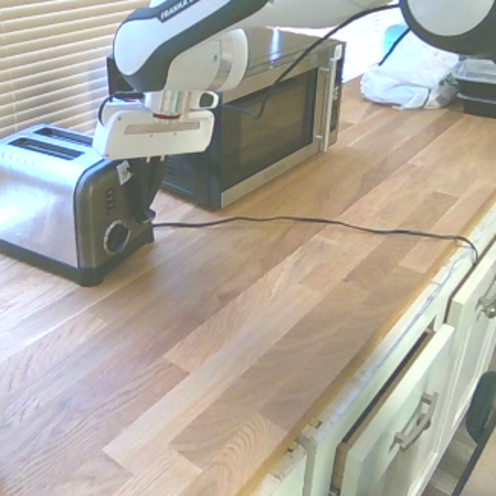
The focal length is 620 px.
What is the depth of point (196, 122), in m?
0.96
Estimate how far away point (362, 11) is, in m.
0.61
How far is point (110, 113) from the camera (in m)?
0.86
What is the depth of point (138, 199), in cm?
97.9
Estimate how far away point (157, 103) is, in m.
0.87
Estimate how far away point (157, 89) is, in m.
0.75
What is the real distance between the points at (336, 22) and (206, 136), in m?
0.38
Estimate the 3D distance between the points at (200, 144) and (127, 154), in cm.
13.6
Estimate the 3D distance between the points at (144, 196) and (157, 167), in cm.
5.1
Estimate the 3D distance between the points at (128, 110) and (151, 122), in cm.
4.8
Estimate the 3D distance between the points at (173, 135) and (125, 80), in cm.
19.7
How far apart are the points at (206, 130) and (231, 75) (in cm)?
19.0
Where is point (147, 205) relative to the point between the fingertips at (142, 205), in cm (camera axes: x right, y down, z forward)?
0.8, 0.0, -1.0
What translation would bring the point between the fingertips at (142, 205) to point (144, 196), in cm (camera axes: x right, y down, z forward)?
0.5, -1.4, -2.3
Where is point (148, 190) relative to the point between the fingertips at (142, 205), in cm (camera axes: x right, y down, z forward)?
1.2, -2.4, -2.3
